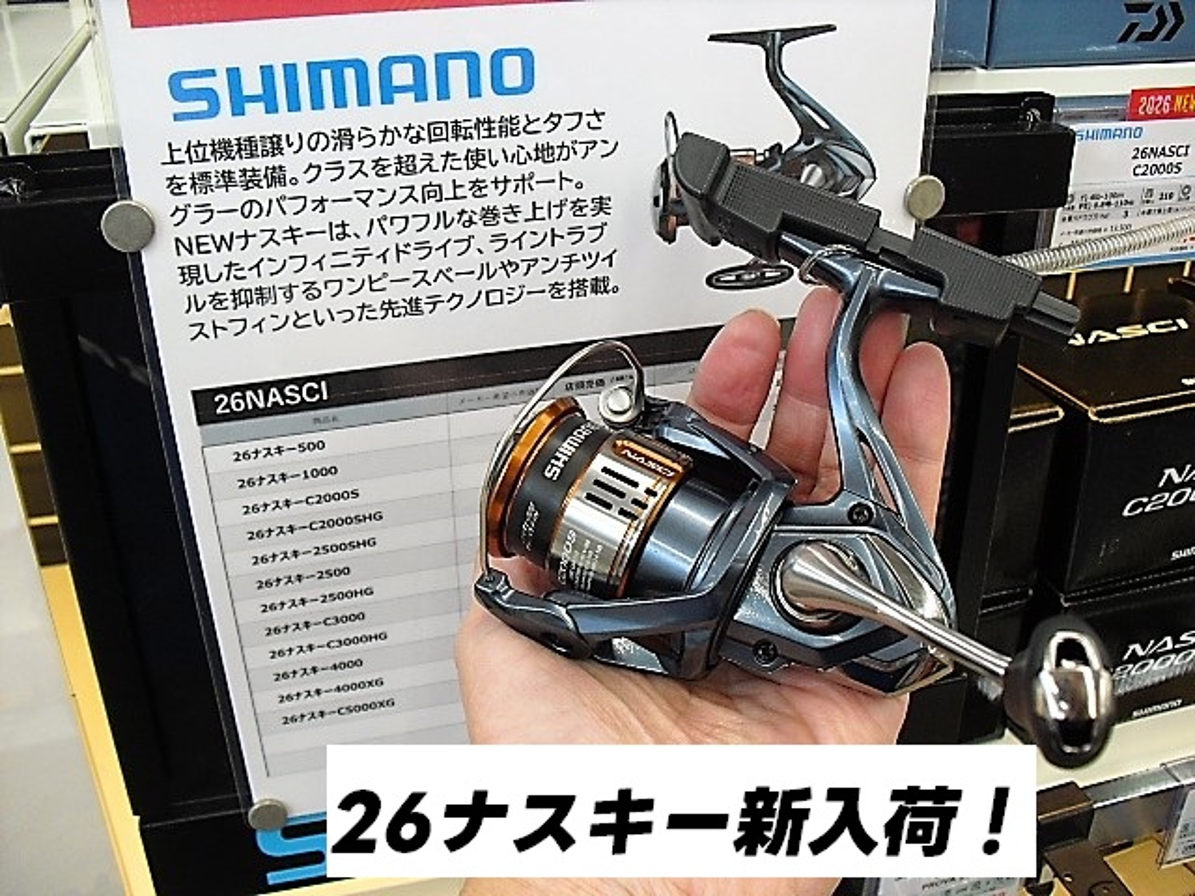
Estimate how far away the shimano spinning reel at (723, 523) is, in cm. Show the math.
Opposite edges: (495, 452), (1115, 721)
Real size ~ 14.8 cm
Apparent size = sqrt((1115 - 495)**2 + (721 - 452)**2) = 676 px
Focal length ~ 1240 px
Depth = focal length * real size / apparent size = 1240 * 14.8 / 676 = 27.1 cm
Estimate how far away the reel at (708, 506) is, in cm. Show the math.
Opposite edges: (481, 530), (1111, 672)
Real size ~ 14.1 cm
Apparent size = sqrt((1111 - 481)**2 + (672 - 530)**2) = 646 px
Depth = focal length * real size / apparent size = 1240 * 14.1 / 646 = 27.1 cm
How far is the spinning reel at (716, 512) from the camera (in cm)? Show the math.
Opposite edges: (479, 536), (1113, 680)
Real size ~ 14.3 cm
Apparent size = sqrt((1113 - 479)**2 + (680 - 536)**2) = 650 px
Depth = focal length * real size / apparent size = 1240 * 14.3 / 650 = 27.3 cm
